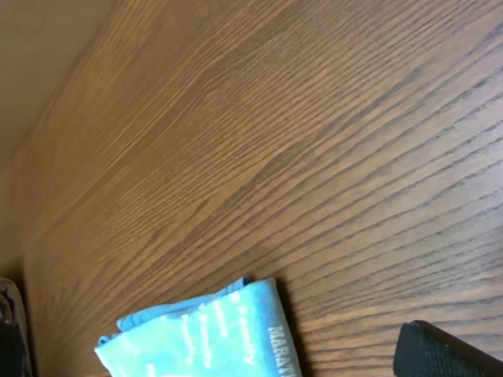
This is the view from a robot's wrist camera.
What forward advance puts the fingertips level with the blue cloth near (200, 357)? 16.3 centimetres
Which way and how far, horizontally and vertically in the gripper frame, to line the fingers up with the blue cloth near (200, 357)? left 0.8 centimetres, down 17.9 centimetres
